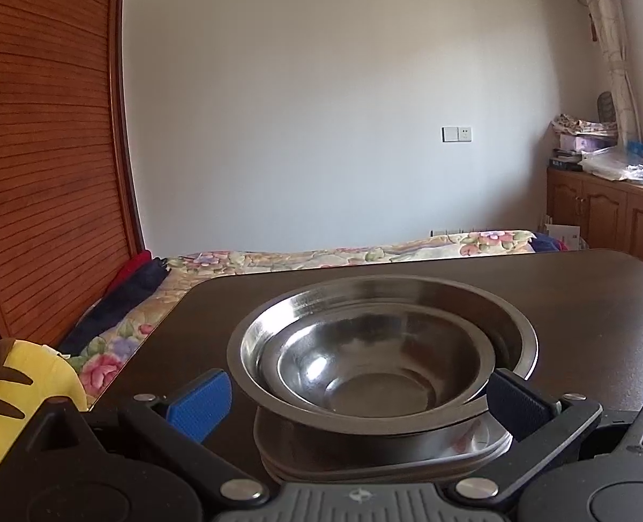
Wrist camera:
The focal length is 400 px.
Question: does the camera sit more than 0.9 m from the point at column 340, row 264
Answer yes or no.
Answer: Yes

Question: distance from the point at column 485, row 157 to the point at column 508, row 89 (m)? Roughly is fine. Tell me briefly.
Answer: approx 0.5 m

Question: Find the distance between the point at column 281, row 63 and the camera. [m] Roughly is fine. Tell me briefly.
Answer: Roughly 2.0 m.

